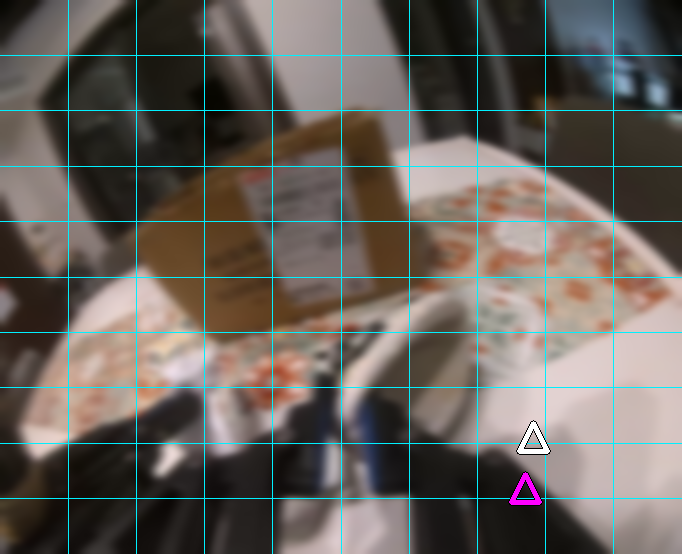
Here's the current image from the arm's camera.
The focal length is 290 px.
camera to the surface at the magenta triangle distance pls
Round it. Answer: 5 centimetres, roughly.
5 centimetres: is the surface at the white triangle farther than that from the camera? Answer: yes
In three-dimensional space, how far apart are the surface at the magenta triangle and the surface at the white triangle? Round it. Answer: Close to 11 centimetres.
